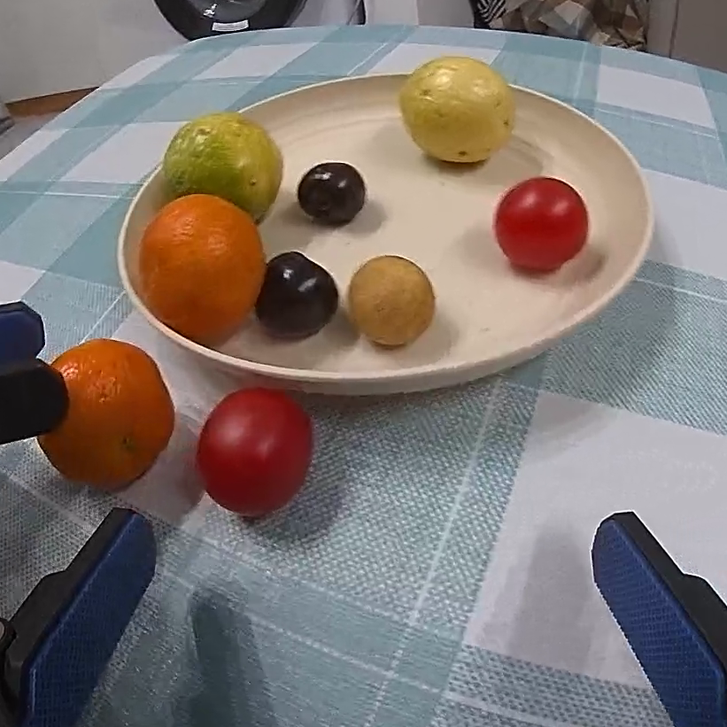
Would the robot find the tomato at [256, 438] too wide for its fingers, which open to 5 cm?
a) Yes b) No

b)

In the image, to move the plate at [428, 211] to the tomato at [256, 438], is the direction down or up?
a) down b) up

a)

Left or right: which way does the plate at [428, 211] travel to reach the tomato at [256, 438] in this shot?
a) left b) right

a)

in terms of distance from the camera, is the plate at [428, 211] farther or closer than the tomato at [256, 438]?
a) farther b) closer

a)

